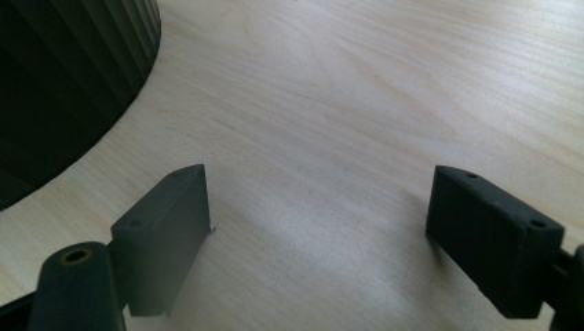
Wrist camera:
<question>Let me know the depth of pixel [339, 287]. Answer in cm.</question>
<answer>about 9.5 centimeters</answer>
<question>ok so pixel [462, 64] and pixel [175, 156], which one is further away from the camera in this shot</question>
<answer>pixel [462, 64]</answer>
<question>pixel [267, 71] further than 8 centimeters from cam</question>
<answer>yes</answer>
